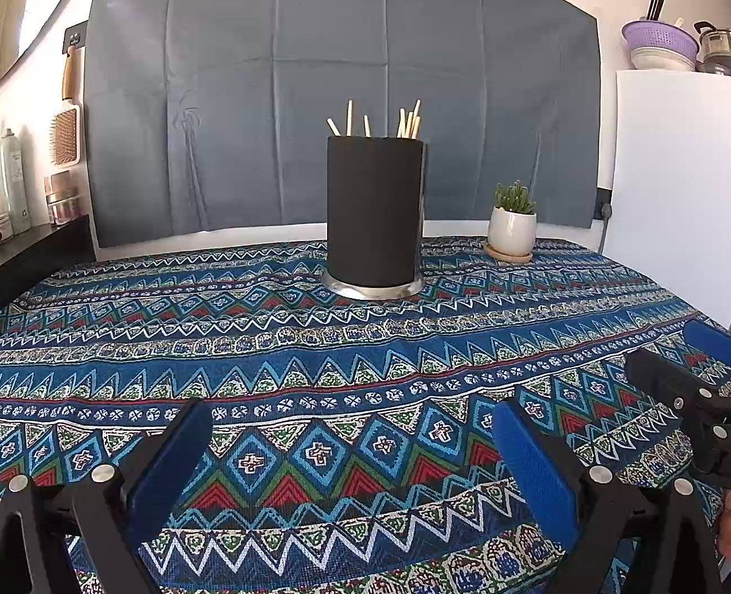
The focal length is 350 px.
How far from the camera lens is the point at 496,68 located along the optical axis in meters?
0.574

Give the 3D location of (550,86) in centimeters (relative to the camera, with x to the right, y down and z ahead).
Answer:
(43.2, -48.6, 61.2)

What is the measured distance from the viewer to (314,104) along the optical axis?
0.539 metres

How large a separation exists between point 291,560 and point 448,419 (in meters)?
0.122

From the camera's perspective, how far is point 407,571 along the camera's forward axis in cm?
11.1

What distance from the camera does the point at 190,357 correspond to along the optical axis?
246mm

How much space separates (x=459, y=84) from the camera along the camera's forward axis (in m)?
0.576

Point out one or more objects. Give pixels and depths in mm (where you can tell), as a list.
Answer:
- blue patterned cloth (295, 363): 245 mm
- grey sheet (340, 87): 537 mm
- white fridge (690, 199)
- black holder (376, 218): 331 mm

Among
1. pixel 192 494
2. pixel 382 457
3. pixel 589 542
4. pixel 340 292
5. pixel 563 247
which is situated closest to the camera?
pixel 589 542

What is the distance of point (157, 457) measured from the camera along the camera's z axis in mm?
69

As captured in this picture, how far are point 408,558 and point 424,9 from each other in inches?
30.50

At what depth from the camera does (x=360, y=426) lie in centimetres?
19.5

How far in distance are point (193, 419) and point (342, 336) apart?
0.198 m

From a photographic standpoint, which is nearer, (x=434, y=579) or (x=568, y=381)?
(x=434, y=579)

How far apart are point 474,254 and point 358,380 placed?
13.65 inches

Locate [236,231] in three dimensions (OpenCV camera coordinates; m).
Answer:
(-0.237, -0.121, 0.604)

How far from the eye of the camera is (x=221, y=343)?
0.880 ft

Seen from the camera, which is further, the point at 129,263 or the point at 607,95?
the point at 607,95
